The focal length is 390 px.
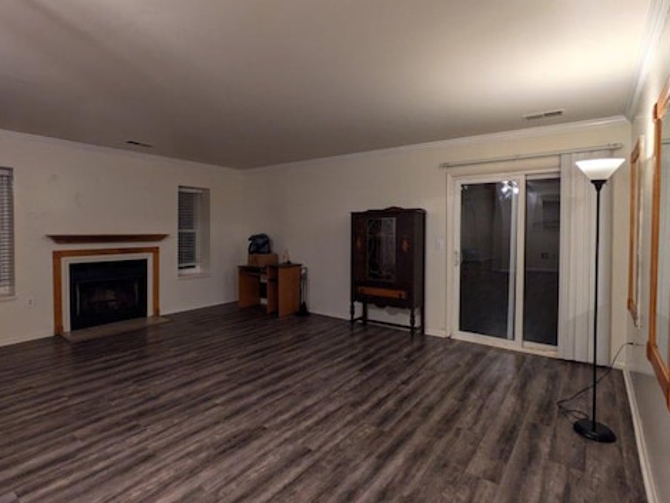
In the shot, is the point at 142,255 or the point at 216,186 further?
the point at 216,186

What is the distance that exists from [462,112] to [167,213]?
15.1 ft

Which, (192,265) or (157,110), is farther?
(192,265)

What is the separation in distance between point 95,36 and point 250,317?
14.7 ft

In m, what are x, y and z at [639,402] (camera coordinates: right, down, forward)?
(2.09, 1.03, 2.87)

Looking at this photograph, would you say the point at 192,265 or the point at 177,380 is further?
the point at 192,265

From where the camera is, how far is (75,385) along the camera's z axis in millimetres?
3354

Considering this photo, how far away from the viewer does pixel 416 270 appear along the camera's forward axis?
16.5 ft

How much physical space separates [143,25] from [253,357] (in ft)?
10.6

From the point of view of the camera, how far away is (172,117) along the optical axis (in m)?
3.73

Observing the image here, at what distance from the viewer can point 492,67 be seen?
2.69 meters

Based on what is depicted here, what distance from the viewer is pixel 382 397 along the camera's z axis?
3304 millimetres

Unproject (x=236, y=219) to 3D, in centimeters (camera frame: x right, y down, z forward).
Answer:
(-188, -62, 720)

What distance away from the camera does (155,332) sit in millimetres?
5094

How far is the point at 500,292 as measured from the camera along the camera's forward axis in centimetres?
480

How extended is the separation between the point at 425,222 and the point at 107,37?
4047 mm

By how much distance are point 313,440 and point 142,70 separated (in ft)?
9.22

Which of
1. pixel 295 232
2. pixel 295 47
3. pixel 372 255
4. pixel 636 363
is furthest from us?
pixel 295 232

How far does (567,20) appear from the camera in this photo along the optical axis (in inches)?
82.4

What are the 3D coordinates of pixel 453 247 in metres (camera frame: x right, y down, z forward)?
(1.49, -0.06, 5.02)

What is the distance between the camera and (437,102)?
3.42 m

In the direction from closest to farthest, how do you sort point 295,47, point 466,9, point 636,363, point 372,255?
point 466,9
point 295,47
point 636,363
point 372,255

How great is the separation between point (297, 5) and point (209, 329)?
4.37m
